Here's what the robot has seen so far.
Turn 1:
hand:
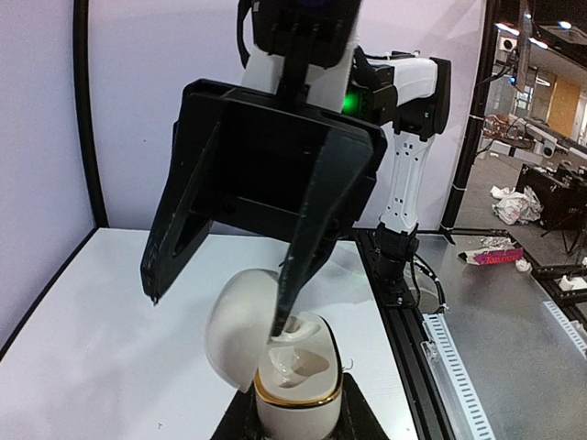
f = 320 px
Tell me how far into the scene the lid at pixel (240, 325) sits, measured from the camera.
About 77 millimetres.

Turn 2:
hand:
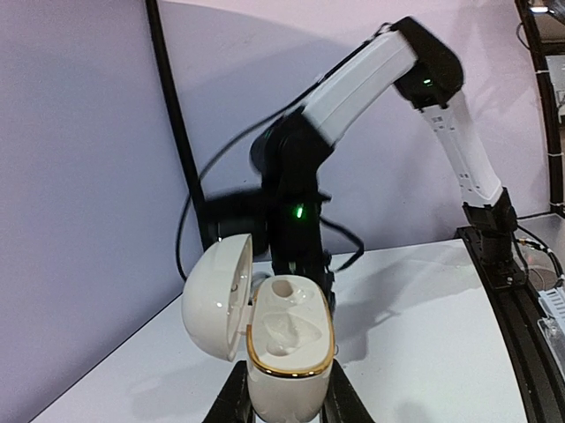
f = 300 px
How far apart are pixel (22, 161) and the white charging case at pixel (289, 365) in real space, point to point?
About 634 millimetres.

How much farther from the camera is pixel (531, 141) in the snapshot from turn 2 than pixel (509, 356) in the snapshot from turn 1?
79 millimetres.

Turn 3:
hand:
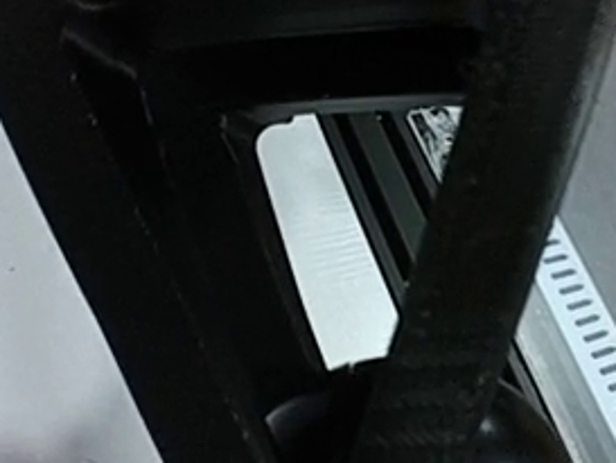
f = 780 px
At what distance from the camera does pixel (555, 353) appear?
About 420 millimetres.

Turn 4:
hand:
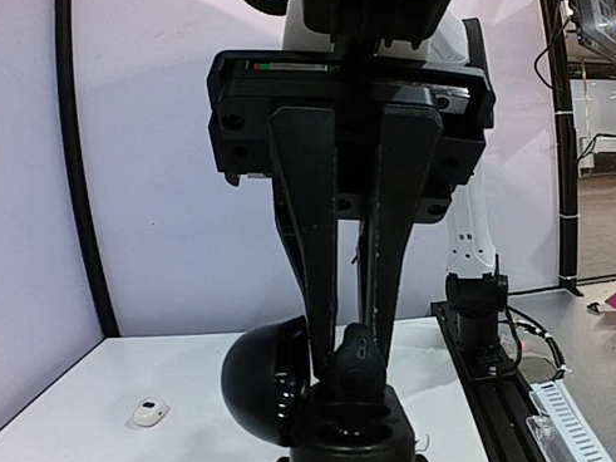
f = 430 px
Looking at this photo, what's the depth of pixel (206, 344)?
About 796 millimetres.

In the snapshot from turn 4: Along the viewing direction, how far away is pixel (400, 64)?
About 142 millimetres.

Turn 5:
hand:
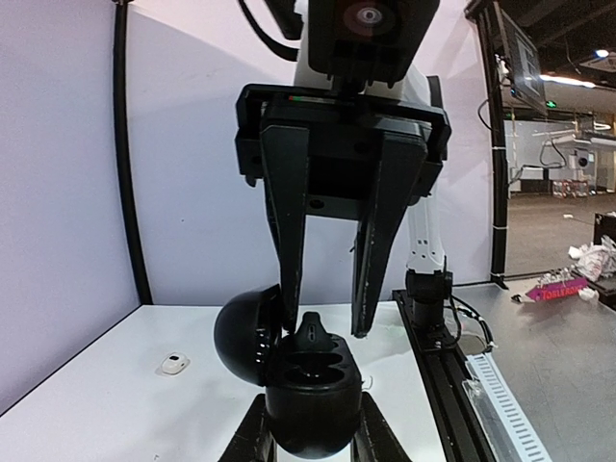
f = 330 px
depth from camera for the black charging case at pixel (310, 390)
About 69 millimetres.

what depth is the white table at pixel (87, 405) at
About 426 millimetres.

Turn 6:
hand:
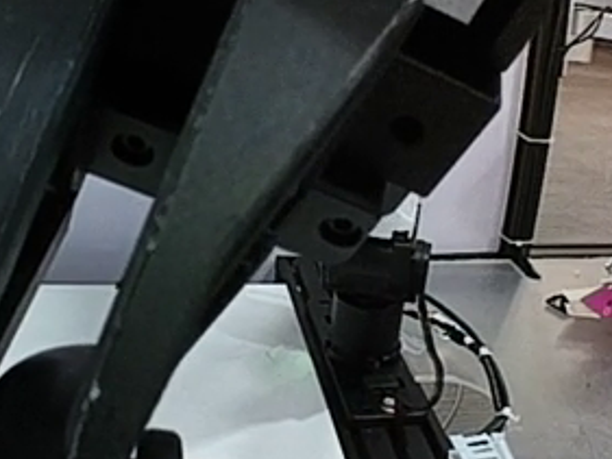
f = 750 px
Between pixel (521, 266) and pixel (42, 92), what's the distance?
About 858 millimetres.

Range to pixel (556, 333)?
About 738 millimetres.

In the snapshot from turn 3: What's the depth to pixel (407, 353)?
About 67 millimetres.

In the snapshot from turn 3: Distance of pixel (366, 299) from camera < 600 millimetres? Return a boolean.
True

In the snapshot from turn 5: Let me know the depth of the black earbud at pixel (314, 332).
About 96 millimetres.

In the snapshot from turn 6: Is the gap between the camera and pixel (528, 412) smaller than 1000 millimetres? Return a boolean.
True

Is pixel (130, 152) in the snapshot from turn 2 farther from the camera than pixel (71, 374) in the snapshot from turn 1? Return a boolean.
True

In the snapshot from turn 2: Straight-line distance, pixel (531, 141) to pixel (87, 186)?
About 1049 millimetres.

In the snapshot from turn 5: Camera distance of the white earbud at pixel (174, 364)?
About 543 millimetres.

